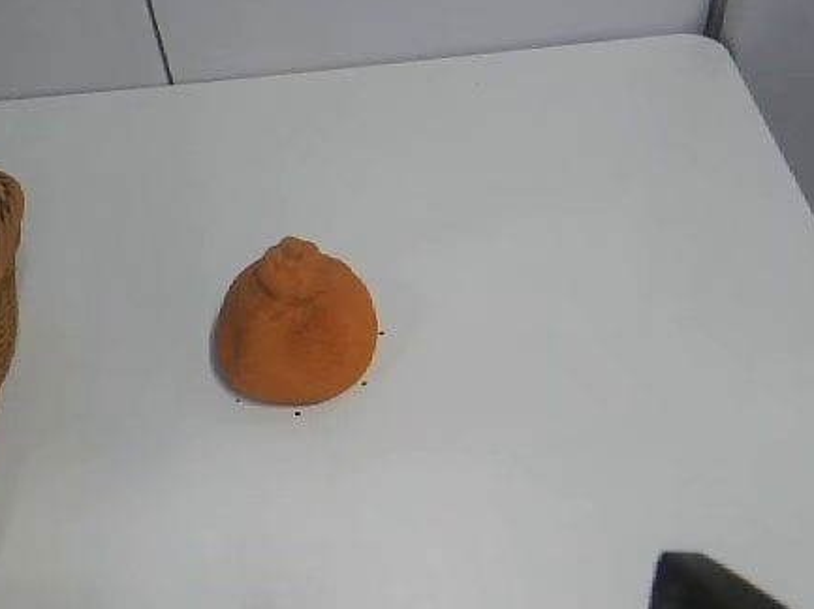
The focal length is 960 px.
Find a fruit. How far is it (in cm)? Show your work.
Position in the image: (297, 327)
Endpoints: (265, 403), (332, 255)
Span in pixels = √((332 - 265)² + (403 - 255)²) = 162 px
Actual span ≈ 8.1 cm
Distance from the camera = focal length × actual span / span in pixels = 960 × 8.1 / 162 = 48.0 cm
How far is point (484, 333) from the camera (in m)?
0.499
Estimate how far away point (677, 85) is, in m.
0.641
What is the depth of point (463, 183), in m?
0.591
